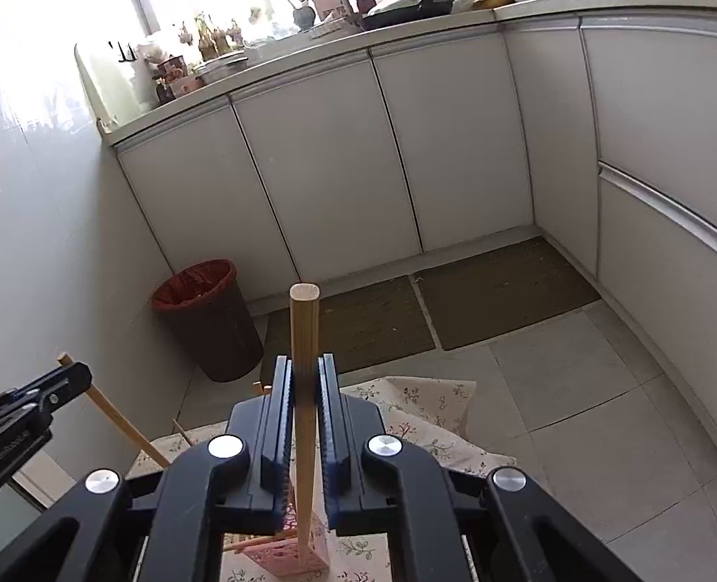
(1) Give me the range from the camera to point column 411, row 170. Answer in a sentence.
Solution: The range from the camera to point column 411, row 170 is 113.4cm.
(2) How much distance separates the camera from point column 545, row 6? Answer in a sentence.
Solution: Point column 545, row 6 sits 64.2cm from the camera.
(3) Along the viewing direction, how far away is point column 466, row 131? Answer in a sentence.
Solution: From the lens, point column 466, row 131 is about 108.1cm away.
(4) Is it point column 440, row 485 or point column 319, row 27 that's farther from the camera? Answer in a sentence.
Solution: Ranking point column 440, row 485 and point column 319, row 27 by depth, the farther comes out as point column 319, row 27.
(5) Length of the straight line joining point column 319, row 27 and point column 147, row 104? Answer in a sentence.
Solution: The distance separating point column 319, row 27 and point column 147, row 104 is roughly 71.9cm.
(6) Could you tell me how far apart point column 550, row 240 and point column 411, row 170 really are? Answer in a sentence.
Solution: The actual distance between point column 550, row 240 and point column 411, row 170 is close to 54.9cm.
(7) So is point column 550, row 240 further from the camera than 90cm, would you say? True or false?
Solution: True
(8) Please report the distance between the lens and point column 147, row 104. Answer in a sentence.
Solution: In camera coordinates, point column 147, row 104 has a depth of 122.1cm.
